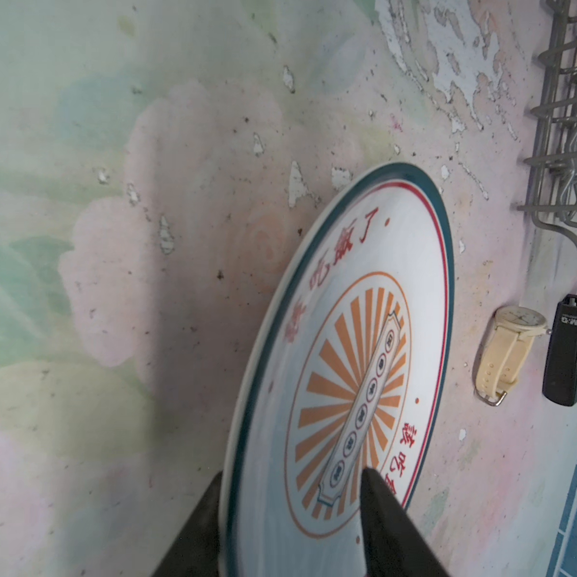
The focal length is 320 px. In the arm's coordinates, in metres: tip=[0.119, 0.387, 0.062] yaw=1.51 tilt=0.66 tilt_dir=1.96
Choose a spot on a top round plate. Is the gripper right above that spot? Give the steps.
Top round plate: at (338, 401)
Going straight down, the gripper lands at: (224, 408)
Offset right in the picture ≈ 0.035 m
Offset up in the picture ≈ 0.006 m
Picture right, in the arm's axes = (cos(yaw), sin(yaw)) = (cos(1.51), sin(1.51)) = (0.061, 0.998)
Picture up, in the arm's axes = (-sin(yaw), cos(yaw)) = (-0.998, 0.061)
Move = offset right × picture right + offset up × picture up = 0.035 × (0.061, 0.998) + 0.006 × (-0.998, 0.061) = (-0.004, 0.035) m
Goal = tip + move = (0.119, 0.387) + (-0.004, 0.035) = (0.115, 0.422) m
Length of the move = √((-0.004)² + 0.035²) = 0.035 m
Lined up (within 0.02 m)? 0.035 ≥ 0.02, so no
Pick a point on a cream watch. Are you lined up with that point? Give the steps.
Cream watch: at (518, 323)
Going straight down, the gripper lands at: (224, 408)
Offset right in the picture ≈ 0.224 m
Offset up in the picture ≈ 0.006 m
Picture right, in the arm's axes = (cos(yaw), sin(yaw)) = (cos(1.51), sin(1.51)) = (0.061, 0.998)
Picture up, in the arm's axes = (-sin(yaw), cos(yaw)) = (-0.998, 0.061)
Move = offset right × picture right + offset up × picture up = 0.224 × (0.061, 0.998) + 0.006 × (-0.998, 0.061) = (0.008, 0.224) m
Goal = tip + move = (0.119, 0.387) + (0.008, 0.224) = (0.127, 0.611) m
Length of the move = √(0.008² + 0.224²) = 0.224 m
Lined up (within 0.02 m)? 0.224 ≥ 0.02, so no
